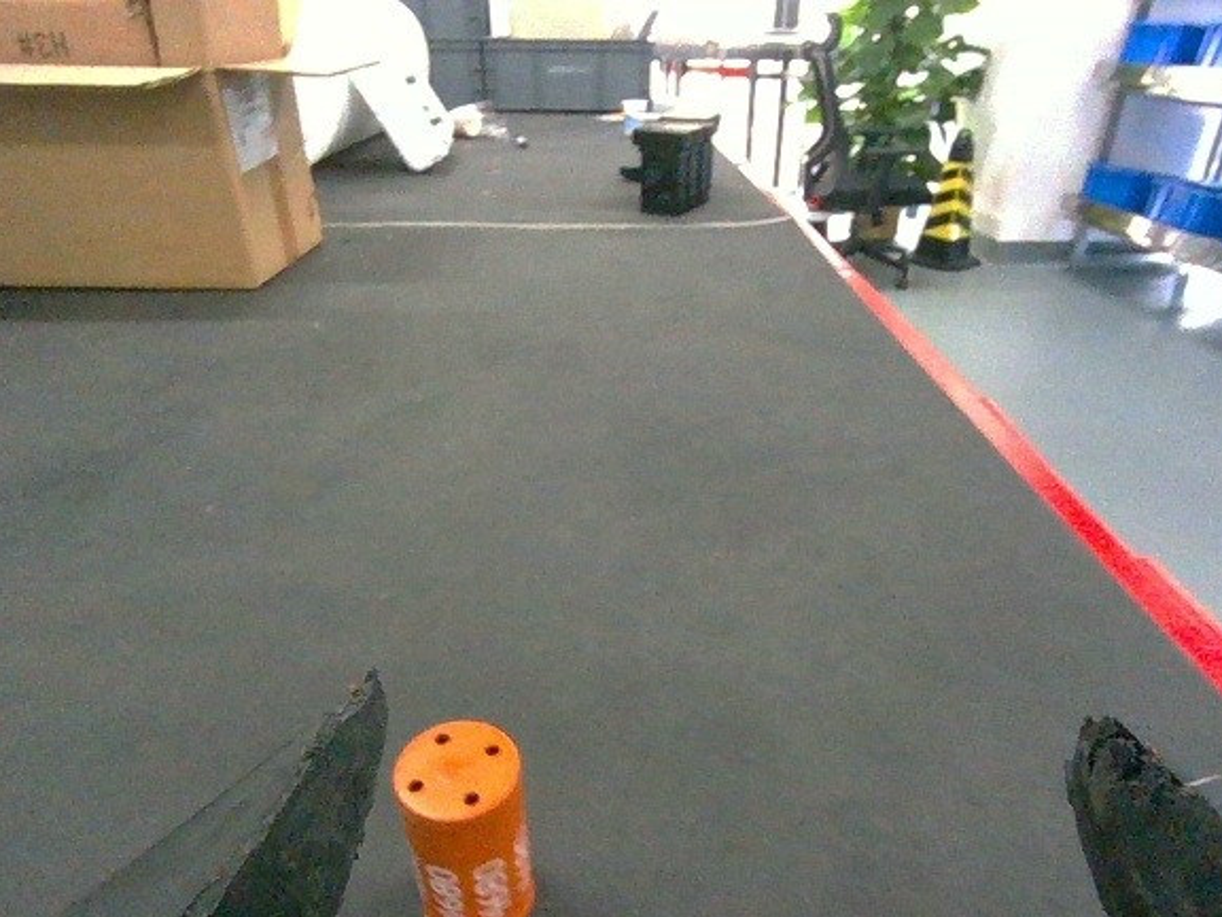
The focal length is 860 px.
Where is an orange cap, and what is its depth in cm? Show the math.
Pixel: (455, 775)
Edges: (407, 838), (525, 825)
Apparent size = sqrt((525 - 407)^2 + (838 - 825)^2) = 119 px
Physical size: about 4.2 cm
Distance = focal length * physical size / apparent size = 860 * 4.2 / 119 = 30.4 cm
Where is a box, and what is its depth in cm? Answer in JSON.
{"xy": [49, 41], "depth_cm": 95.4}
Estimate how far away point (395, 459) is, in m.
0.689
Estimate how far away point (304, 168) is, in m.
1.212
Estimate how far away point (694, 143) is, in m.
1.443
